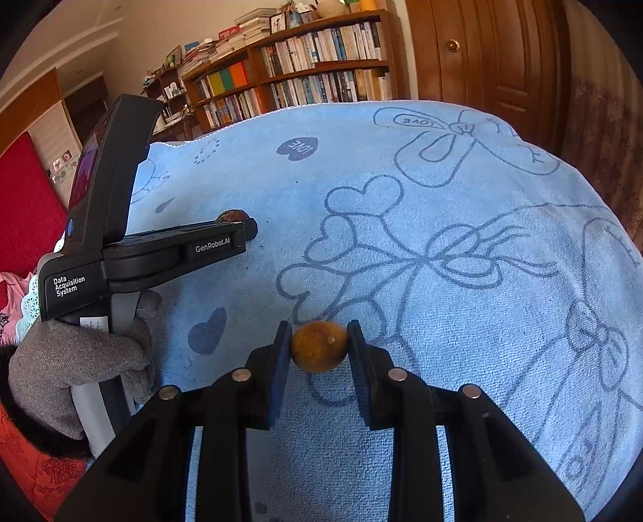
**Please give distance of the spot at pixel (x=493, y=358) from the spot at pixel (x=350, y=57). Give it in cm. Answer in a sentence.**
As the crow flies, the spot at pixel (x=493, y=358) to the spot at pixel (x=350, y=57) is 132.7 centimetres.

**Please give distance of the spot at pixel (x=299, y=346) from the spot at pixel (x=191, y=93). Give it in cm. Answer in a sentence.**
As the crow flies, the spot at pixel (x=299, y=346) to the spot at pixel (x=191, y=93) is 225.4 centimetres.

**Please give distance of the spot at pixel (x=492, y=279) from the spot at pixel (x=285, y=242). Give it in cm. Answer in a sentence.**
As the crow flies, the spot at pixel (x=492, y=279) to the spot at pixel (x=285, y=242) is 16.4 centimetres.

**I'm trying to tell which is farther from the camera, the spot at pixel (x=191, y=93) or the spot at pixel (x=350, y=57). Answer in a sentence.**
Measured from the camera, the farther of the spot at pixel (x=191, y=93) and the spot at pixel (x=350, y=57) is the spot at pixel (x=191, y=93).

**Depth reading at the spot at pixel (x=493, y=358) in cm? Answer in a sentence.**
The distance between the lens and the spot at pixel (x=493, y=358) is 10.7 centimetres.

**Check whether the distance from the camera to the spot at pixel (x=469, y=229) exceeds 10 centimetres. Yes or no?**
yes

